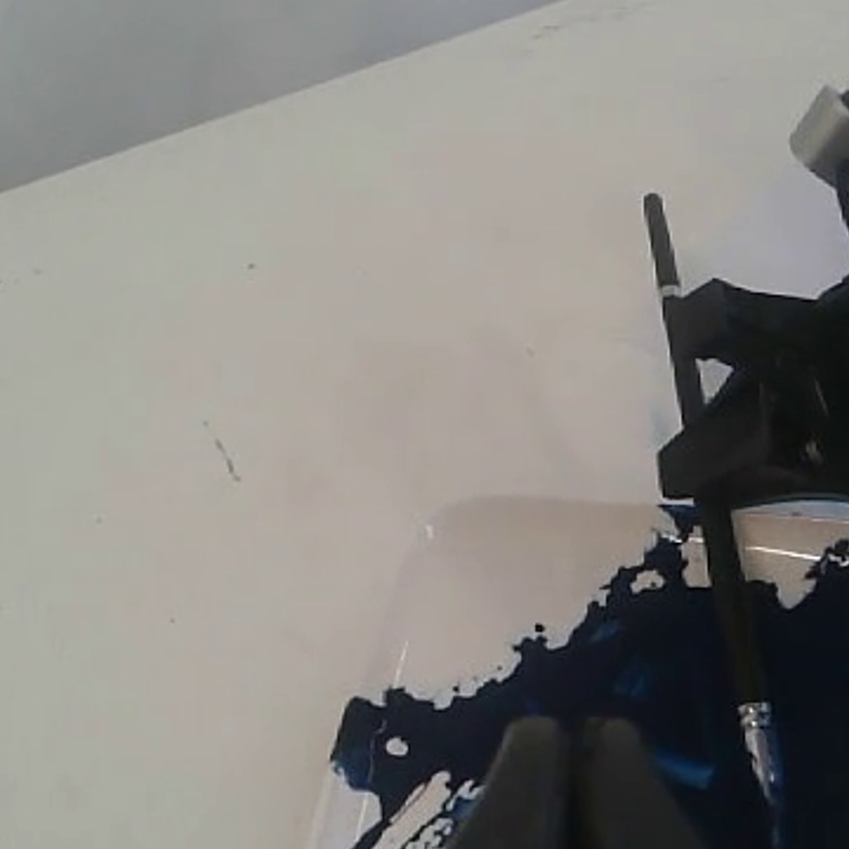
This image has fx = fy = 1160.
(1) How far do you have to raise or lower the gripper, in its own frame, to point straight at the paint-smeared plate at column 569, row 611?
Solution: 13.3 centimeters down.
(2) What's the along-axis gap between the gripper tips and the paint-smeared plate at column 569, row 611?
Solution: 31.4 centimeters forward.
